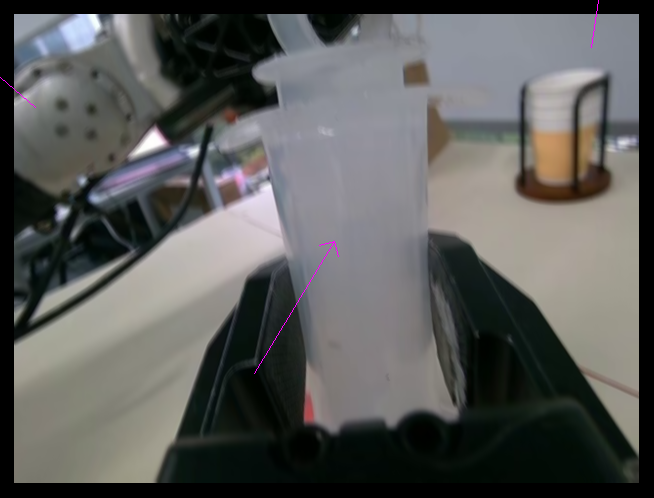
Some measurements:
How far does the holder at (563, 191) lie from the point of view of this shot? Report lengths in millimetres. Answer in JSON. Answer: {"value_mm": 437}
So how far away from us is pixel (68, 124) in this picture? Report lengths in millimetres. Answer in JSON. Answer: {"value_mm": 185}
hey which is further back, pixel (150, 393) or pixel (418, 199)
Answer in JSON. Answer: {"value": "pixel (150, 393)"}
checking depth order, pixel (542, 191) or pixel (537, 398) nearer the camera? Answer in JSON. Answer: {"value": "pixel (537, 398)"}
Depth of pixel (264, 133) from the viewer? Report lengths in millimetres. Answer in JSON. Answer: {"value_mm": 80}
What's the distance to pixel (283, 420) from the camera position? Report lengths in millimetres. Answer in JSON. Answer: {"value_mm": 67}
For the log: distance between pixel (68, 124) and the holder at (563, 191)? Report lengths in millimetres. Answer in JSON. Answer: {"value_mm": 473}
